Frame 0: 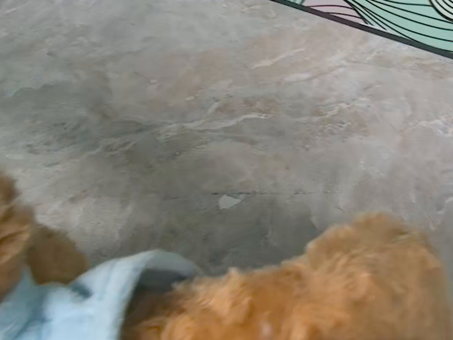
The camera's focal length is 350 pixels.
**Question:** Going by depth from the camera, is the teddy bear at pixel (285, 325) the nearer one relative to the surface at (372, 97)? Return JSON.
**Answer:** {"estimate": true}

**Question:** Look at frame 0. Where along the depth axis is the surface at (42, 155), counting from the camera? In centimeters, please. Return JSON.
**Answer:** {"estimate_cm": 41.6}

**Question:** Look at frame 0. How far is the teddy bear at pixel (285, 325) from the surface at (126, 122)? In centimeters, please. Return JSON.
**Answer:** {"estimate_cm": 35.7}

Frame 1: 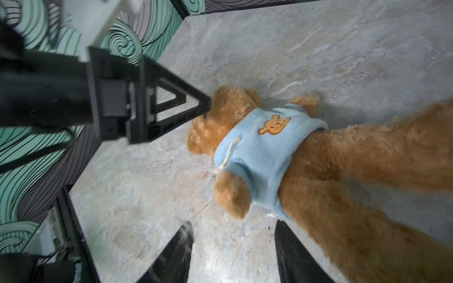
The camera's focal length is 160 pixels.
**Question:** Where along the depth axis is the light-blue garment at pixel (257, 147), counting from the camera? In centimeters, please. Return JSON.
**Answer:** {"estimate_cm": 17.7}

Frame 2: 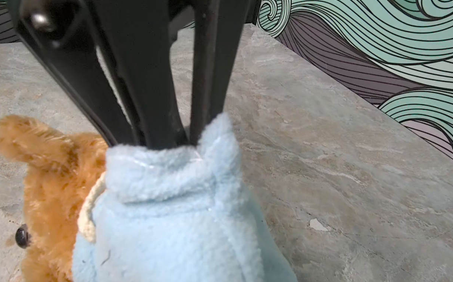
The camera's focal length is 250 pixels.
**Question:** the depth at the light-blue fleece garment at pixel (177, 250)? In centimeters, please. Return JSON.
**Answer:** {"estimate_cm": 6.4}

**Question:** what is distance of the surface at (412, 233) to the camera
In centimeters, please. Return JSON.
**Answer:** {"estimate_cm": 31.7}

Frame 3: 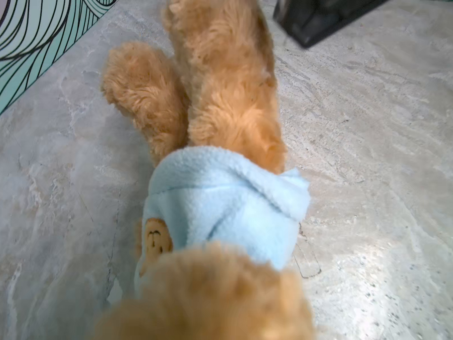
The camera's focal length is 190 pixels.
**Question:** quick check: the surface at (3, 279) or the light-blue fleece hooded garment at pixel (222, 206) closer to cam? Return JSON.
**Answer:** {"estimate": "light-blue fleece hooded garment at pixel (222, 206)"}

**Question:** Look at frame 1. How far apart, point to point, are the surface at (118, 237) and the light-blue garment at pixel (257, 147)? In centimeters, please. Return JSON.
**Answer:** {"estimate_cm": 37.9}

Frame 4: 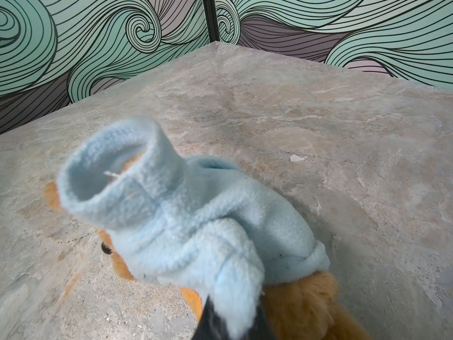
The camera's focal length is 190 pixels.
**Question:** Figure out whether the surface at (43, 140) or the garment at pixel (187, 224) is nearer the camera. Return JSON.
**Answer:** {"estimate": "garment at pixel (187, 224)"}

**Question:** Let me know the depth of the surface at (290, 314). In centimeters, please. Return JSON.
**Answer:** {"estimate_cm": 8.5}

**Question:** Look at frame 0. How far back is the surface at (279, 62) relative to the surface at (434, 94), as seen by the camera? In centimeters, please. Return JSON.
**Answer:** {"estimate_cm": 7.1}

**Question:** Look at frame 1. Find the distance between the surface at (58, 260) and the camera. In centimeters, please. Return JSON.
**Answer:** {"estimate_cm": 38.2}

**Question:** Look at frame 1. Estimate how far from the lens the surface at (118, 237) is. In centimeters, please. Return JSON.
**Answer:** {"estimate_cm": 34.8}

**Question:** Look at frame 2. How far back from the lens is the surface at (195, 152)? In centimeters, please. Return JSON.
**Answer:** {"estimate_cm": 7.8}

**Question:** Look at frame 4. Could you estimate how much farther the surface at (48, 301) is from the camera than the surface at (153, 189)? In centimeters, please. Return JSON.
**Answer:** {"estimate_cm": 14.0}

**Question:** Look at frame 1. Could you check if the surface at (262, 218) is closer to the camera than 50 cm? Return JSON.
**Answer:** {"estimate": true}

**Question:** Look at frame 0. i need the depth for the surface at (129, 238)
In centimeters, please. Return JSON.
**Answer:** {"estimate_cm": 34.0}

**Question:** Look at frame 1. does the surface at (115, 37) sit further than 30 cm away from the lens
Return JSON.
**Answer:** {"estimate": true}

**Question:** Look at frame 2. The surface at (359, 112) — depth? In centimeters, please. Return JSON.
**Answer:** {"estimate_cm": 50.7}

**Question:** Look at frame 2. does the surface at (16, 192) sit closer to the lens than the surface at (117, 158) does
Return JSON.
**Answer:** {"estimate": false}

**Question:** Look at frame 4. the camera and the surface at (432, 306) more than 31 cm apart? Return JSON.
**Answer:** {"estimate": false}

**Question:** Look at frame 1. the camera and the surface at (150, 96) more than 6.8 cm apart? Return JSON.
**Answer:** {"estimate": true}

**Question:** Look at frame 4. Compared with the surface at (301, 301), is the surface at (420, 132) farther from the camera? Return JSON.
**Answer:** {"estimate": true}

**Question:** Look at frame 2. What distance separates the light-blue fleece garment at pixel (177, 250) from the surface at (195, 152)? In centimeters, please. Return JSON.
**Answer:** {"estimate_cm": 2.8}

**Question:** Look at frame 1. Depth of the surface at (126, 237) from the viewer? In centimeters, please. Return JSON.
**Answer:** {"estimate_cm": 33.8}

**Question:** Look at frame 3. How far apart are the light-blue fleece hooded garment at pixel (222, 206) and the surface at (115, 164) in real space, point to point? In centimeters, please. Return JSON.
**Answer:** {"estimate_cm": 22.0}

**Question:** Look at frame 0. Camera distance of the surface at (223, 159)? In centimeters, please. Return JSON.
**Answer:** {"estimate_cm": 37.4}

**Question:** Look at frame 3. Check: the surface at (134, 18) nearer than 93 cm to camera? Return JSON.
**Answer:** {"estimate": true}

